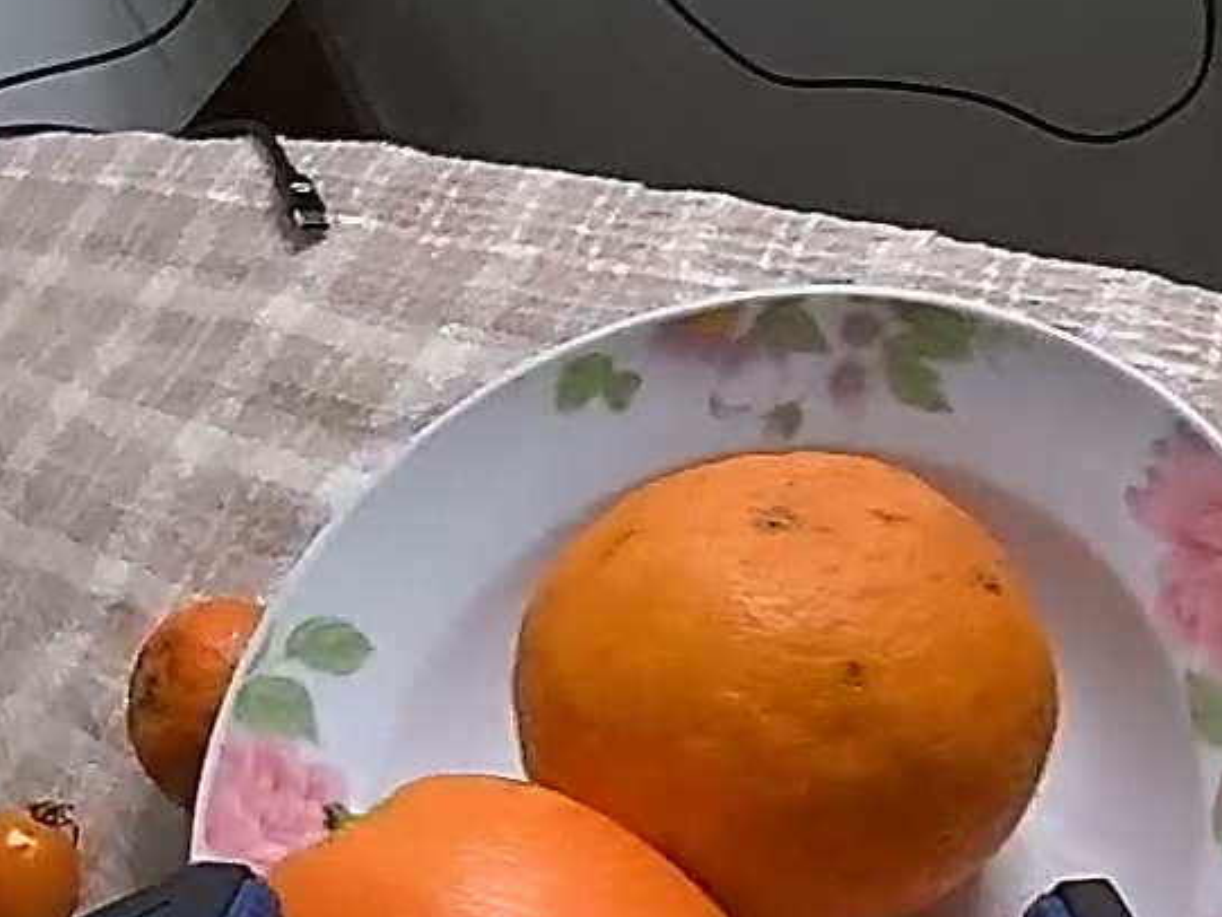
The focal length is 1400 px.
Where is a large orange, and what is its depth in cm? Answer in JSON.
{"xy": [787, 669], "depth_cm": 16.4}
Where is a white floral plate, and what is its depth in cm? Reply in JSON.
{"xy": [1214, 719], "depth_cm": 19.3}
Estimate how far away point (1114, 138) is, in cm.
52.7
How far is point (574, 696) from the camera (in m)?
0.175
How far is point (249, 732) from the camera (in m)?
0.226
